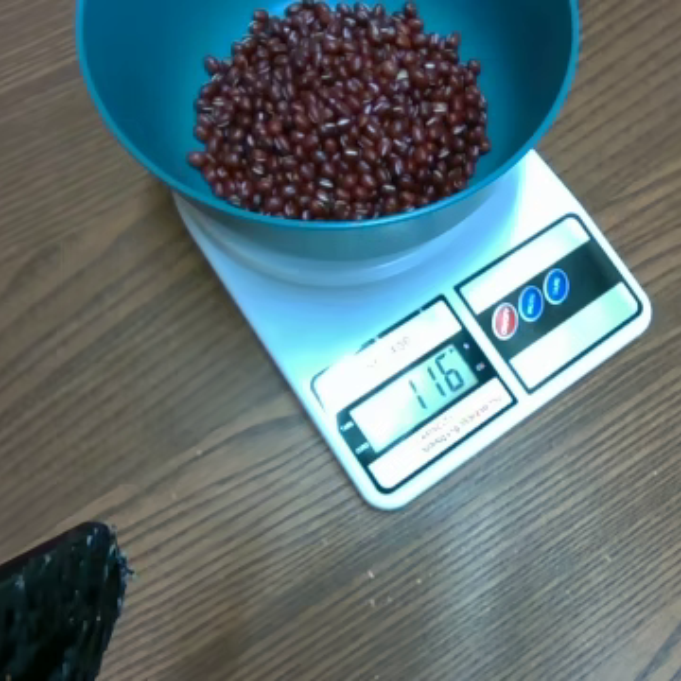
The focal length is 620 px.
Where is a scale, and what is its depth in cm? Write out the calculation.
Pixel: (426, 341)
Edge pixels: (275, 362), (555, 175)
Size in the image = √((555 − 275)² + (362 − 175)²) = 337 px
Real size ≈ 15.0 cm
Distance = focal length × real size / size in the image = 620 × 15.0 / 337 = 27.6 cm
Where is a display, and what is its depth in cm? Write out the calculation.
Pixel: (413, 398)
Edge pixels: (363, 432), (464, 362)
Size in the image = √((464 − 363)² + (432 − 362)²) = 123 px
Real size ≈ 5.1 cm
Distance = focal length × real size / size in the image = 620 × 5.1 / 123 = 25.7 cm
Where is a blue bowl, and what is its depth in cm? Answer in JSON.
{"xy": [144, 38], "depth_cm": 22.6}
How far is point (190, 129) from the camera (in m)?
0.25
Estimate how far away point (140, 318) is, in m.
0.27
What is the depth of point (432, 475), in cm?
24.6
